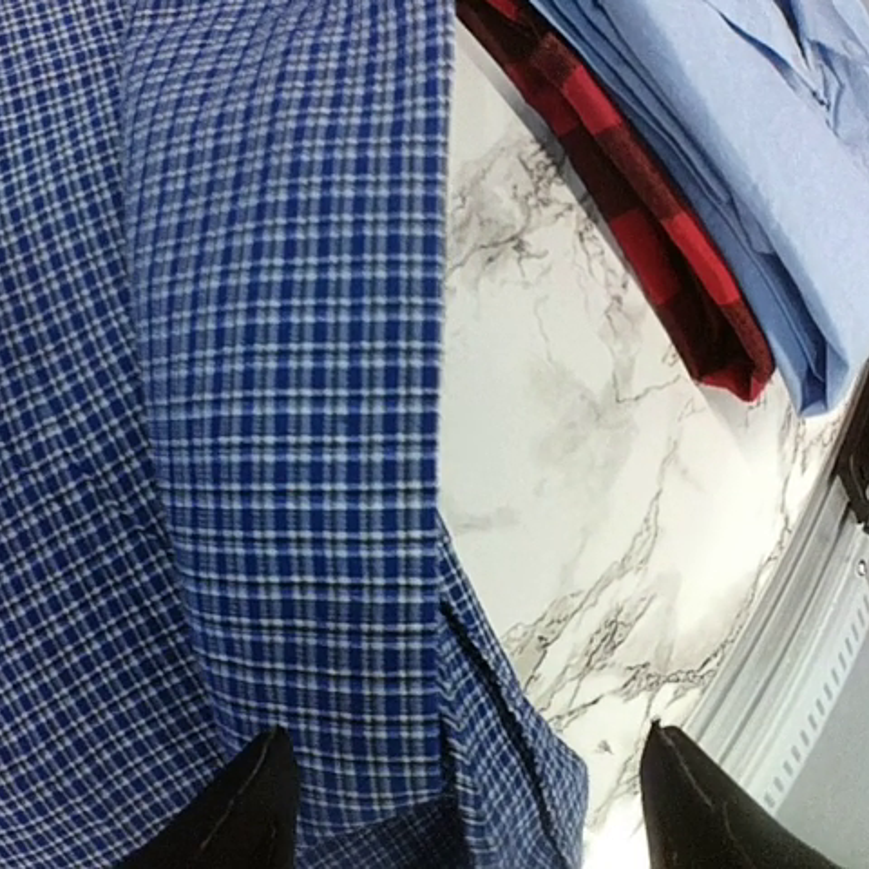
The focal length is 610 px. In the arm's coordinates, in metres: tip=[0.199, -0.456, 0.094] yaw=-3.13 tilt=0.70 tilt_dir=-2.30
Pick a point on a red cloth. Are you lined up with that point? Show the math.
Red cloth: at (696, 299)
Going straight down, the gripper lands at: (399, 711)
Offset right in the image ≈ 0.143 m
Offset up in the image ≈ 0.118 m
Image right, in the arm's axes = (cos(yaw), sin(yaw)) = (cos(-3.13), sin(-3.13)) = (-1.000, -0.012)
Image up, in the arm's axes = (-sin(yaw), cos(yaw)) = (0.012, -1.000)
Move = offset right · image right + offset up · image up = 0.143 · (-1.000, -0.012) + 0.118 · (0.012, -1.000) = (-0.142, -0.120) m
Target = tip + move = (0.199, -0.456) + (-0.142, -0.120) = (0.057, -0.576) m
Length of the move = √((-0.142)² + (-0.120)²) = 0.186 m
Lined up (within 0.02 m)? 0.186 ≥ 0.02, so no
